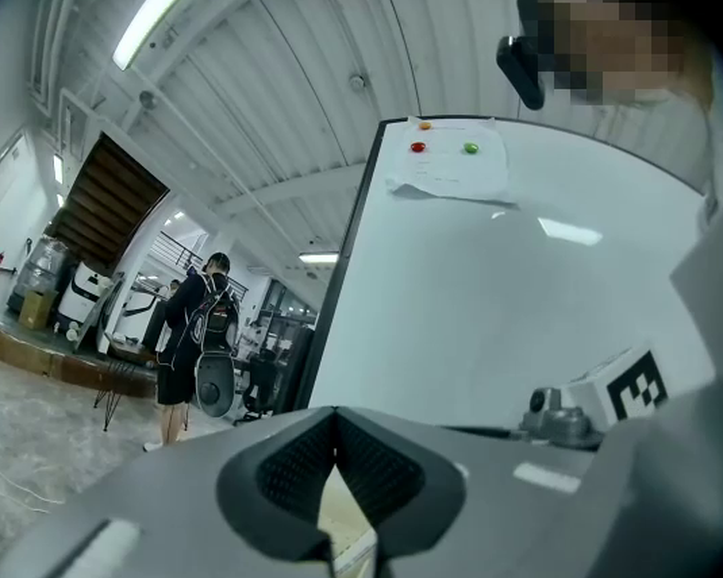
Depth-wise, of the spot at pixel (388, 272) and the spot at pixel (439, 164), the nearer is the spot at pixel (388, 272).
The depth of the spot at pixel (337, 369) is 218 mm.
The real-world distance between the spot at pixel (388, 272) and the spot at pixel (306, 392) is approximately 177 mm.
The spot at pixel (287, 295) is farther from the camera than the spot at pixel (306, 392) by 2869 mm.
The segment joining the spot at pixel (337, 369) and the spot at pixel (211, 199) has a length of 2964 mm.
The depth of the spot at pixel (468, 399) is 173 mm.
